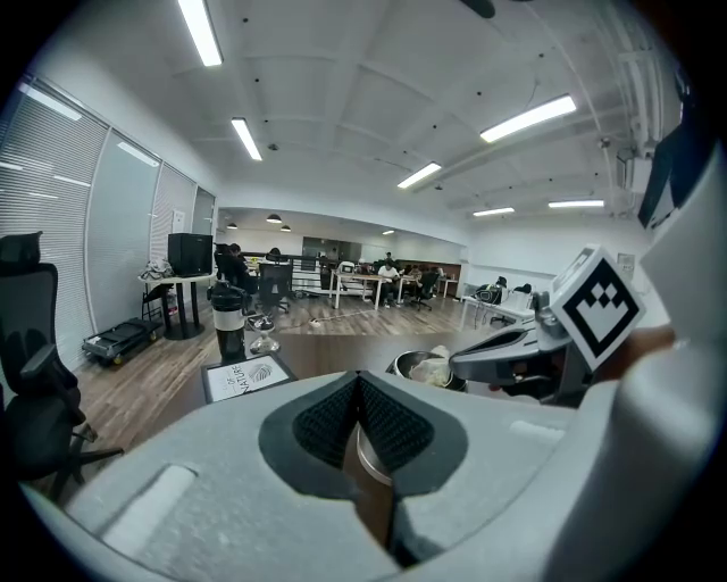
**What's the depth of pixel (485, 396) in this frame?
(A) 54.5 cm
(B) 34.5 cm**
B

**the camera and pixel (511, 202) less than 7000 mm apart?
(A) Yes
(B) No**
A

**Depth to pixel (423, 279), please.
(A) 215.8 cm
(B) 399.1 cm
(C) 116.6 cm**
B

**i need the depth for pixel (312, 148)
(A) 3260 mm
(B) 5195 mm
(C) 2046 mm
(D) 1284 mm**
A

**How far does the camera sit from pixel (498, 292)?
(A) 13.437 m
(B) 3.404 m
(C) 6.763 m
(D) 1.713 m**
D

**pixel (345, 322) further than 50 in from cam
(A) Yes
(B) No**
A

